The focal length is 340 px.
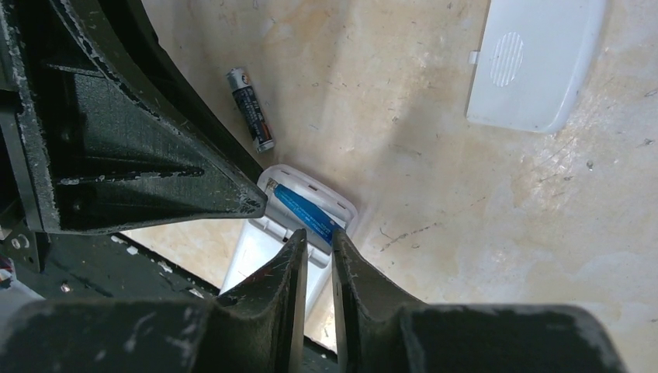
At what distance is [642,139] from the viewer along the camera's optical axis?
11.9cm

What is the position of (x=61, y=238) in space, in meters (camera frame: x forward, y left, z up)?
(0.283, 0.228, -0.043)

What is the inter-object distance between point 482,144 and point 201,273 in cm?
19.5

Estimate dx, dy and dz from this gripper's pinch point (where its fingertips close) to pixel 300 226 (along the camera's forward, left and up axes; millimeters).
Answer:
(25, 11, 1)

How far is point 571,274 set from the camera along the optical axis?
0.143 meters

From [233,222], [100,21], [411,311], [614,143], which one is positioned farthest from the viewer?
[233,222]

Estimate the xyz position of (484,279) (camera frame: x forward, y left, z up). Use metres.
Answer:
(0.158, -0.073, -0.043)

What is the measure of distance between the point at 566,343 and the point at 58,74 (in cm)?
13.7

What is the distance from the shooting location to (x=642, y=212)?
4.96 inches

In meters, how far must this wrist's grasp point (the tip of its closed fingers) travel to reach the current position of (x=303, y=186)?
0.028

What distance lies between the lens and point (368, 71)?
147 millimetres

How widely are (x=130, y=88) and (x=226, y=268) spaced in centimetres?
14.4

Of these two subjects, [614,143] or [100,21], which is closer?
[100,21]

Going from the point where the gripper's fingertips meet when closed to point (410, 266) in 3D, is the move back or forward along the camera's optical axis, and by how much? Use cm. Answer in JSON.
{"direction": "forward", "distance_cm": 2.1}

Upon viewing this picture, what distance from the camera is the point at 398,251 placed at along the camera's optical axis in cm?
17.0

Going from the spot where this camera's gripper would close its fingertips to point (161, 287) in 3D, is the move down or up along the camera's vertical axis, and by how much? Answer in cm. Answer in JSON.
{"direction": "down", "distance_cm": 5.5}

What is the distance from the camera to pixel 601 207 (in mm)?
130

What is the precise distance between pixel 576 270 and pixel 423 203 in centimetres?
6.9

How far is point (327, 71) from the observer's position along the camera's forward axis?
0.505 ft

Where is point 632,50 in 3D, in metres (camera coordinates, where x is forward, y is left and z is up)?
(0.113, -0.103, 0.047)

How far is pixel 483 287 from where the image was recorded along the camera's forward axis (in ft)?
0.523

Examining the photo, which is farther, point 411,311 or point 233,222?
point 233,222

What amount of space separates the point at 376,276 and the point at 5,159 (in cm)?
12.4

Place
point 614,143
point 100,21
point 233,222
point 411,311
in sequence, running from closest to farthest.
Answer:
point 411,311, point 100,21, point 614,143, point 233,222

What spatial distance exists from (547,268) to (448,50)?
0.103 metres

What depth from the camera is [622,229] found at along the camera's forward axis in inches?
5.13
